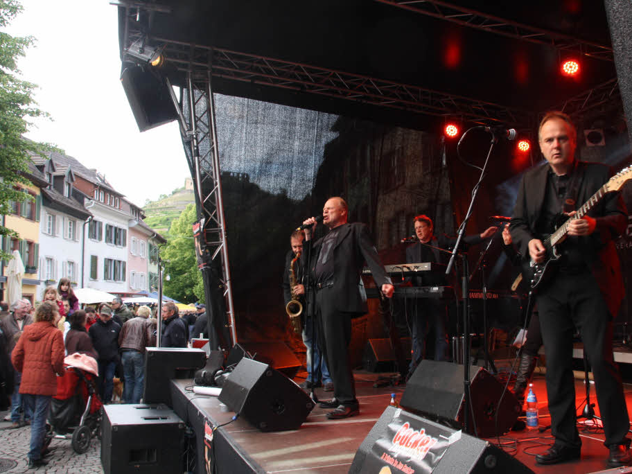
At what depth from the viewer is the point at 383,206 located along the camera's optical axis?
9238 mm

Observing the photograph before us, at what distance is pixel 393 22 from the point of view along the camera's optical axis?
7.14 meters

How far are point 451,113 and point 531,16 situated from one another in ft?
8.45

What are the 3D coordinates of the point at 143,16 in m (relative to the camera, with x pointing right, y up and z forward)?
(-2.38, 3.04, 7.10)

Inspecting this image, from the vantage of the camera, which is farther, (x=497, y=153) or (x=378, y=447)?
(x=497, y=153)

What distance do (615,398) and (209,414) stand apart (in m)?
2.71

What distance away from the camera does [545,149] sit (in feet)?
9.10

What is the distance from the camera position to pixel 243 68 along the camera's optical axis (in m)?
8.09

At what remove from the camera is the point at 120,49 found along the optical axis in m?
7.68

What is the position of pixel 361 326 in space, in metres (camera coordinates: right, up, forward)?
(0.80, -1.58, 8.95)

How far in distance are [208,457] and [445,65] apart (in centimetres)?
675

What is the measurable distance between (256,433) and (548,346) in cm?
191

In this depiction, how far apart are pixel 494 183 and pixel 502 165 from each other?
1.24 feet

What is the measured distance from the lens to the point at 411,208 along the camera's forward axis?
9280 mm

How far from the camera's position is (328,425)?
3700 millimetres

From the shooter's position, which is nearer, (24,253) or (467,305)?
(467,305)

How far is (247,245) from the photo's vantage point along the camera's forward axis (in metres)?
8.19

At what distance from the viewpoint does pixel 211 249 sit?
311 inches

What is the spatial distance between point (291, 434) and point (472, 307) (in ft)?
11.0

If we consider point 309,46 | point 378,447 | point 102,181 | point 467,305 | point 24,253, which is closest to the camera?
point 378,447

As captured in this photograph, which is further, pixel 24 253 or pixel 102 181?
pixel 102 181

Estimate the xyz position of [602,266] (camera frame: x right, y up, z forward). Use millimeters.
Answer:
(1453, -149, 2547)

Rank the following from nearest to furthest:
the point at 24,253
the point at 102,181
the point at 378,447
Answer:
the point at 378,447
the point at 24,253
the point at 102,181
